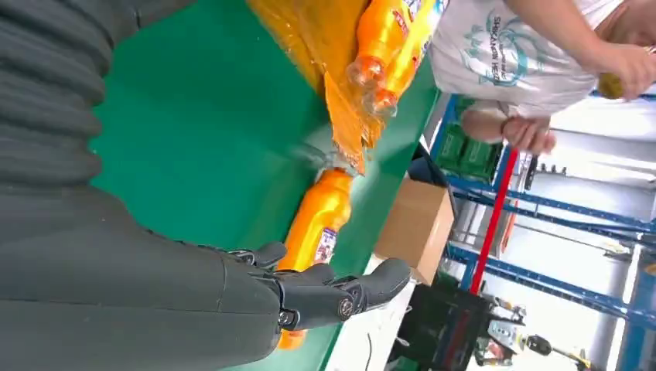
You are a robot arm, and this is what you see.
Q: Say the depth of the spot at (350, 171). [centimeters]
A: about 53.7 cm
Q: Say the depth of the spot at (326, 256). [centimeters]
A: about 50.1 cm
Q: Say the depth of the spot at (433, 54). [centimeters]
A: about 82.9 cm
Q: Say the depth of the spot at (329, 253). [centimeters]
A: about 51.0 cm
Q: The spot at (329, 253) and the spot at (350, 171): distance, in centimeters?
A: about 13.2 cm
